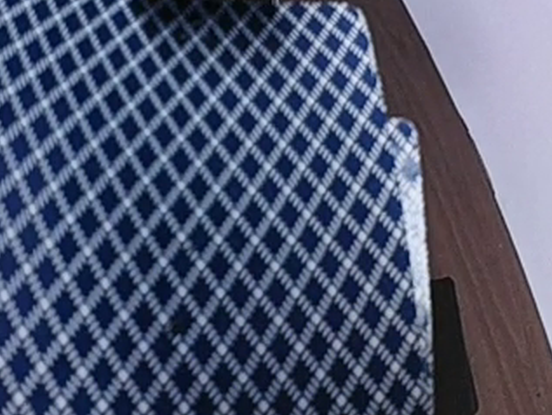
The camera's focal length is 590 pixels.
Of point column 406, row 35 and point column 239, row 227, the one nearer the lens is point column 239, row 227.
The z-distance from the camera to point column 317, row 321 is 2.6 in.
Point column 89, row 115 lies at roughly 2.3 in from the camera.
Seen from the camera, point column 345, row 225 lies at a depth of 2.8 in.
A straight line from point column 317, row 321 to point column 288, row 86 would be 1.1 in long.
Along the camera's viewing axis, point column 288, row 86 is 2.8 in out.
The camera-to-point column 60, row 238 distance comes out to 2.1 in.
